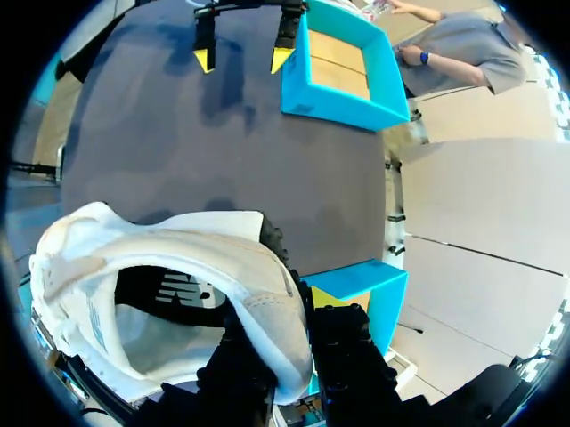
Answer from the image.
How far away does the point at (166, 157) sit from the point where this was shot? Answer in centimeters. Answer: 31.0 centimeters
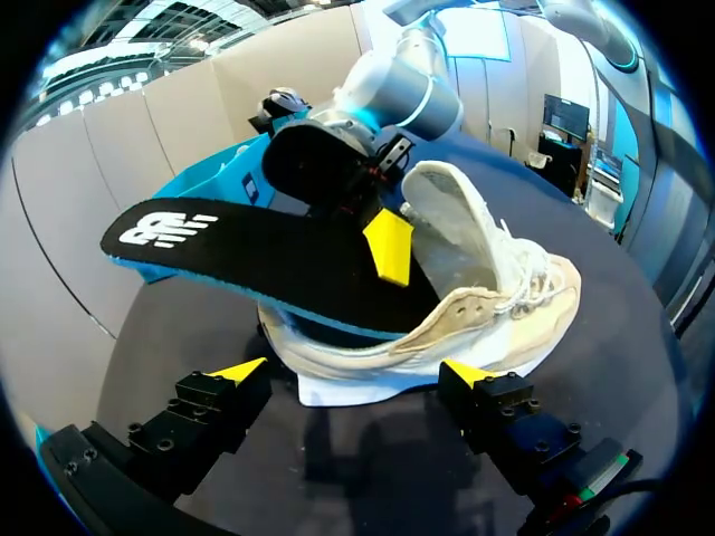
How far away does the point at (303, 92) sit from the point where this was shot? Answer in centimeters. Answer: 169.9 centimeters
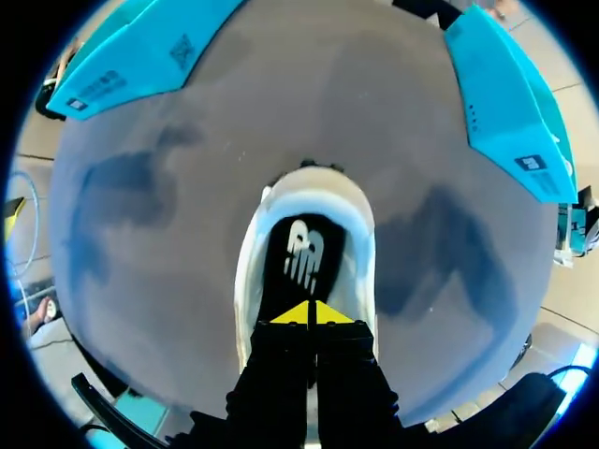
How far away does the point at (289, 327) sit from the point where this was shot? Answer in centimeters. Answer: 8.0 centimeters
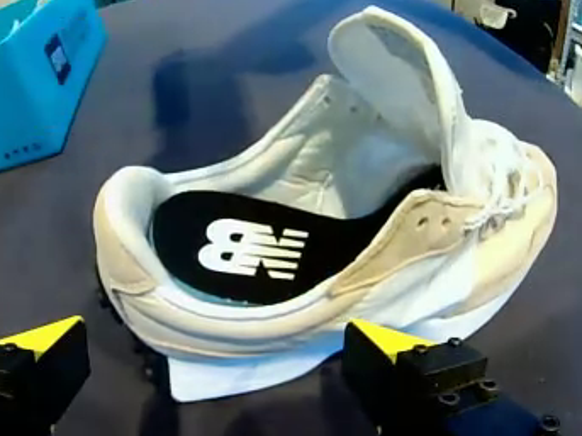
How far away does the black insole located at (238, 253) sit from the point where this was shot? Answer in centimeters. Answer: 15.0 centimeters
